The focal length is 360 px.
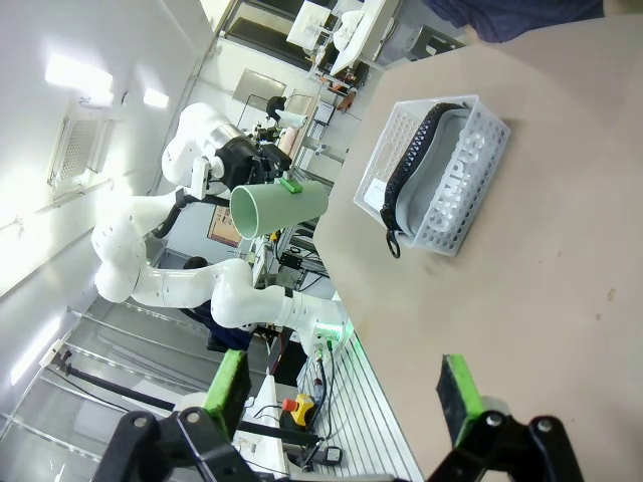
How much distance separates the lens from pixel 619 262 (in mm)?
232

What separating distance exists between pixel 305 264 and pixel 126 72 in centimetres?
247.8

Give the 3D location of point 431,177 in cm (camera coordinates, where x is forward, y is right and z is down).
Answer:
(46.1, 14.5, -9.4)

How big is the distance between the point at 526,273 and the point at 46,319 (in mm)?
3518

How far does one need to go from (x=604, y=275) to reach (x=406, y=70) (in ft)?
2.396

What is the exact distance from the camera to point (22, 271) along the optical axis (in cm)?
200.1

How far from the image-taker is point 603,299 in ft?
0.783

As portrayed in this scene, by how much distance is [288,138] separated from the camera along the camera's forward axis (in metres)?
2.369

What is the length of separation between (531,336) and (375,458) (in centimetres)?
49.2

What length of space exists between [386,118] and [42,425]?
10.838ft

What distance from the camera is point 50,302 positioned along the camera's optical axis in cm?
257.6

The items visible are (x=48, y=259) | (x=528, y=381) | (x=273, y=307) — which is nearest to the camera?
(x=528, y=381)

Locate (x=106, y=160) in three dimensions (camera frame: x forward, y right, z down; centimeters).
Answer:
(302.3, -208.6, -85.4)

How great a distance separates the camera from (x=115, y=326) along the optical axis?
3.375m

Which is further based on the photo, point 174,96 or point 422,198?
point 174,96

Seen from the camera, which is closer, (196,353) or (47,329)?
(47,329)

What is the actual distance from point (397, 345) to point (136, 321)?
3.820 m

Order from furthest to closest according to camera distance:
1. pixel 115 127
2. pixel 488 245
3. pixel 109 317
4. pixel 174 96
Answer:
pixel 174 96, pixel 109 317, pixel 115 127, pixel 488 245

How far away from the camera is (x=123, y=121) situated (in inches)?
121.98

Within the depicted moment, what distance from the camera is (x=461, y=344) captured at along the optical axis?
392 mm

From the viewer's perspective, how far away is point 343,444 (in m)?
0.782

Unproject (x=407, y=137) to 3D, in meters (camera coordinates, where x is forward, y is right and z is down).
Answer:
(0.673, 0.166, -0.217)

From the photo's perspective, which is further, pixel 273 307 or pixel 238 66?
pixel 238 66
